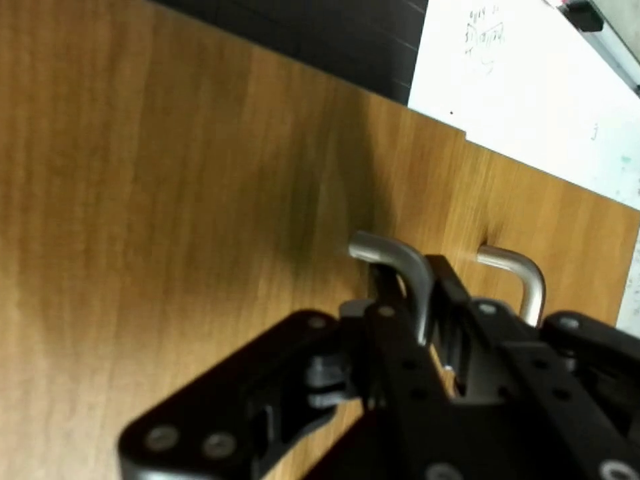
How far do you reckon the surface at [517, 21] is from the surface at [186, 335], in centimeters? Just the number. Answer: 132.0
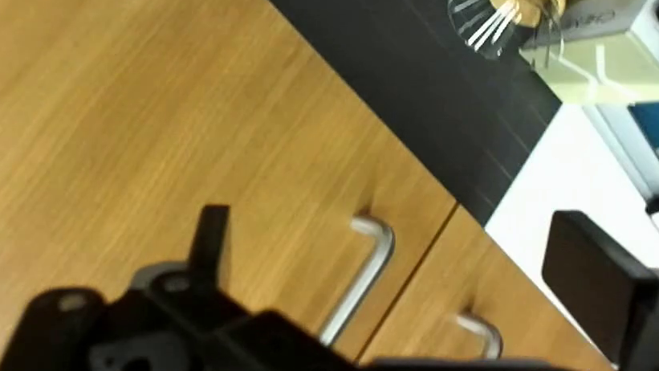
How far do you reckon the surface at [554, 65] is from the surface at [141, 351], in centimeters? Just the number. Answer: 81.8
